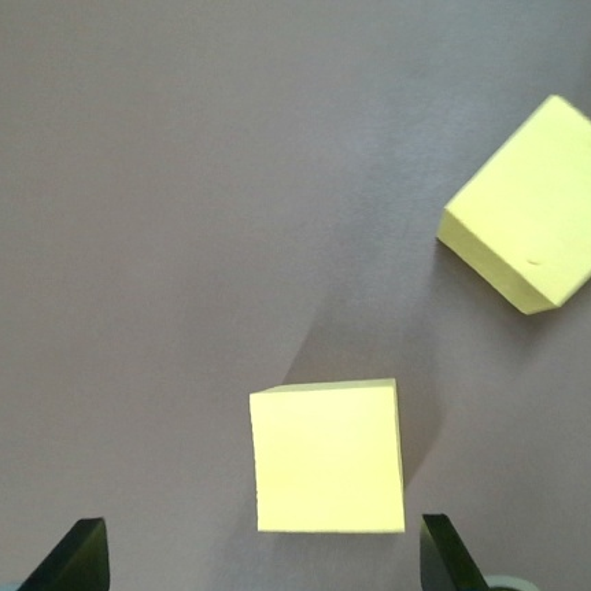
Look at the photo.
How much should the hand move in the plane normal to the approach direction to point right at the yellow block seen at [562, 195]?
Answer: Right 11.6 centimeters, up 10.8 centimeters.
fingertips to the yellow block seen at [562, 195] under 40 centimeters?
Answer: Yes.
